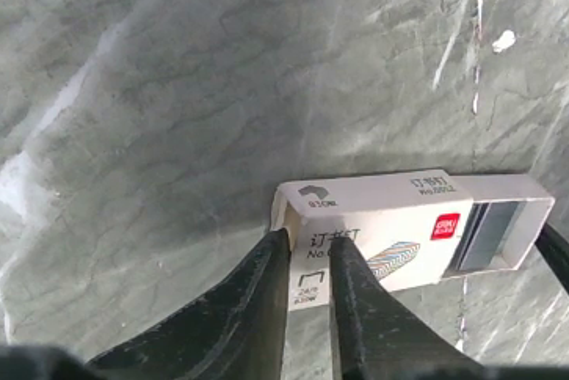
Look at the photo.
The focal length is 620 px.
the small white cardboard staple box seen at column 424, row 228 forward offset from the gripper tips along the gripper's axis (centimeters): 1.1
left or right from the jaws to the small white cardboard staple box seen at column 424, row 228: right
